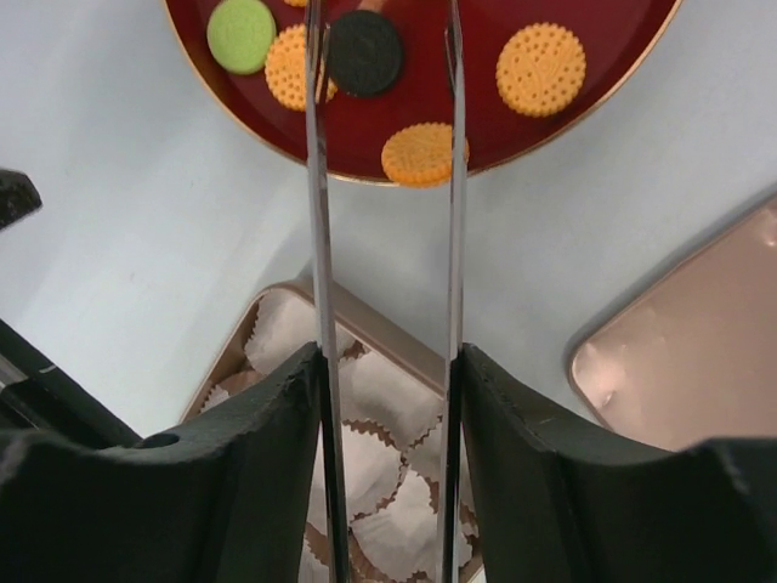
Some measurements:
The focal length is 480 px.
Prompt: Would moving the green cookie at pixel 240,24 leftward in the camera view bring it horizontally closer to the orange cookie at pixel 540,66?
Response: No.

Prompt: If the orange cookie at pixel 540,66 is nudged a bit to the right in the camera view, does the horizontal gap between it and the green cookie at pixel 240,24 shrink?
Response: No.

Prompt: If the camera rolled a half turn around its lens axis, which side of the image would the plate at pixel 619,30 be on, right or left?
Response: Left.

